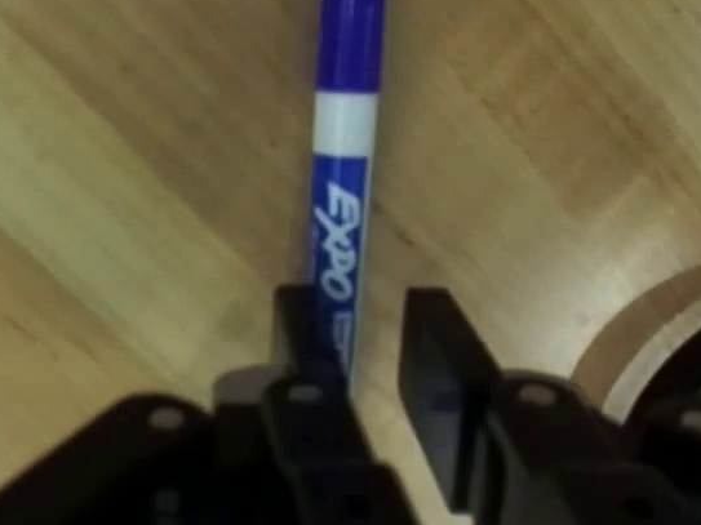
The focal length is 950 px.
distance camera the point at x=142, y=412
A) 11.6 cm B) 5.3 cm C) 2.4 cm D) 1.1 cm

A

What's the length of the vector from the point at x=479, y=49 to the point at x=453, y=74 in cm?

0.7 cm.

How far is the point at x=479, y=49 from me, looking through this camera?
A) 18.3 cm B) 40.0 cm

A

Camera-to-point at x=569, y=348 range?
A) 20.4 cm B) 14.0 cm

A

